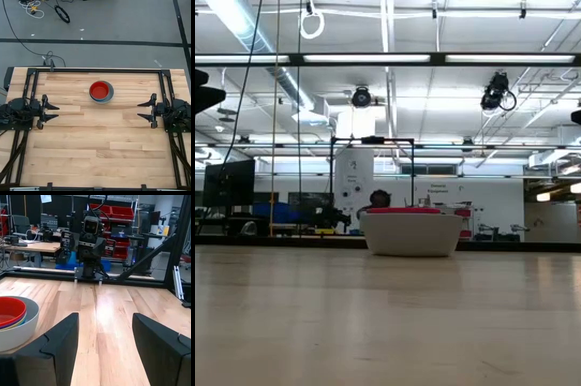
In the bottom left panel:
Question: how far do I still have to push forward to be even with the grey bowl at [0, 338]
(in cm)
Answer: 15.8

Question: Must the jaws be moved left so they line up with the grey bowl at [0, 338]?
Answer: yes

